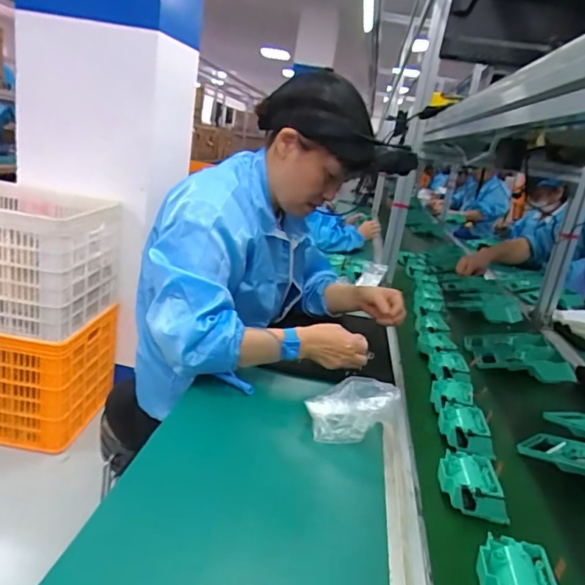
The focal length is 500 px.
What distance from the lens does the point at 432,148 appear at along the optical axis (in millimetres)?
1361

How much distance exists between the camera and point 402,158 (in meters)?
0.824

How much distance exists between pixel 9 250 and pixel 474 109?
4.364ft

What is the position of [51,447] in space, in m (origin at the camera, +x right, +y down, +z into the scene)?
(-0.794, 0.512, 1.644)

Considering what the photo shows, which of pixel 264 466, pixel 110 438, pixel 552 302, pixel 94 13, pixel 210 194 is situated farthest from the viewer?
pixel 94 13

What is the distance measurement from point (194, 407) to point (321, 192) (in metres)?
0.427

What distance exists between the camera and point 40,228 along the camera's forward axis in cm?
144.8

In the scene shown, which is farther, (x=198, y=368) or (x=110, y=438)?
(x=110, y=438)

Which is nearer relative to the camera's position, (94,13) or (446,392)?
(446,392)

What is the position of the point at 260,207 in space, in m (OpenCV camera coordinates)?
(-0.059, -0.156, 0.914)

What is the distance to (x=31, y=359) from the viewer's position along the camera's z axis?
1.565m

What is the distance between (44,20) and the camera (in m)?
1.725

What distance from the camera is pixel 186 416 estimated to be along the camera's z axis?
0.736 meters

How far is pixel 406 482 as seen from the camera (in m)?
0.629

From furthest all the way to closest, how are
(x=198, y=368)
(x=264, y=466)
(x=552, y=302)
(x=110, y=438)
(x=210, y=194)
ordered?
(x=552, y=302)
(x=110, y=438)
(x=210, y=194)
(x=198, y=368)
(x=264, y=466)

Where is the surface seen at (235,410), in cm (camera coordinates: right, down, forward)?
(-8.6, 17.7, 75.0)

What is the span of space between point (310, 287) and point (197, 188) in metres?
0.363

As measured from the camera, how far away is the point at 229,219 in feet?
2.633

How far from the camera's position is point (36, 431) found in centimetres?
163.1

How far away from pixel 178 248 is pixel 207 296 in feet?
0.316

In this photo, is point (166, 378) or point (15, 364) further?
point (15, 364)

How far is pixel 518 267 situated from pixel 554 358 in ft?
3.593

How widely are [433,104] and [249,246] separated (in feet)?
2.563
